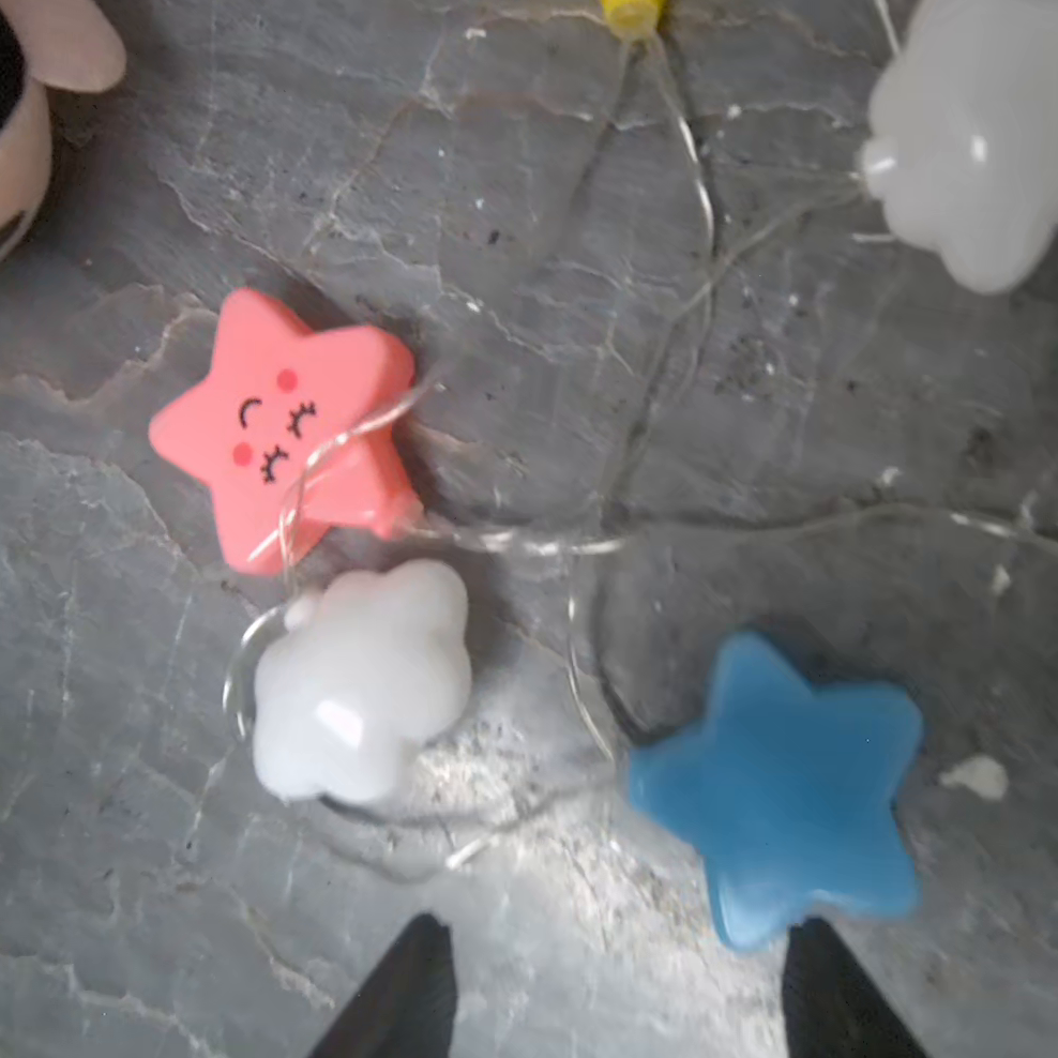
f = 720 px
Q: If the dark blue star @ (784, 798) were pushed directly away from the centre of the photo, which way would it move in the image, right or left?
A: right
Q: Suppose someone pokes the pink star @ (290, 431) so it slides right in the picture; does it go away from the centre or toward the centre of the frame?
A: toward the centre
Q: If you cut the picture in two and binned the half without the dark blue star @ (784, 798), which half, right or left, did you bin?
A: left
